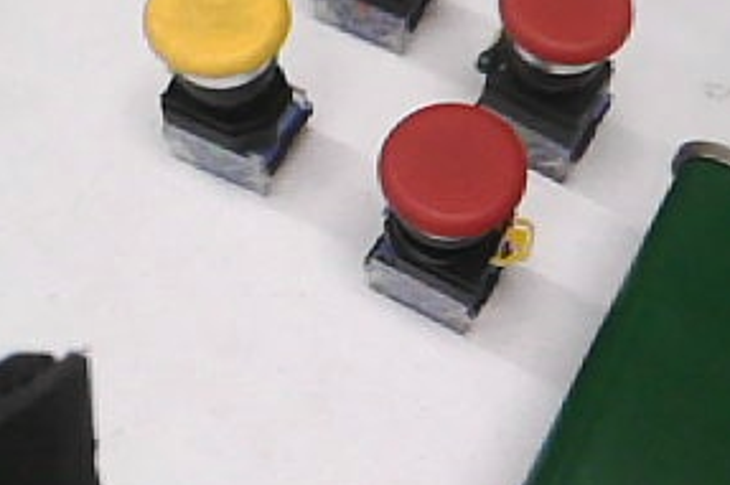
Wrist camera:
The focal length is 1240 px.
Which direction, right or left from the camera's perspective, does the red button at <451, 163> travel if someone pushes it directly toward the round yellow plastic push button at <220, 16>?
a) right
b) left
b

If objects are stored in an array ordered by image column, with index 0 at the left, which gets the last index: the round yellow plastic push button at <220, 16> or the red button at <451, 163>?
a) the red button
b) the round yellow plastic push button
a

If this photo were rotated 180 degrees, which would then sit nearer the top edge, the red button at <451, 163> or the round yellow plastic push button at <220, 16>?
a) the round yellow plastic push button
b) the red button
b

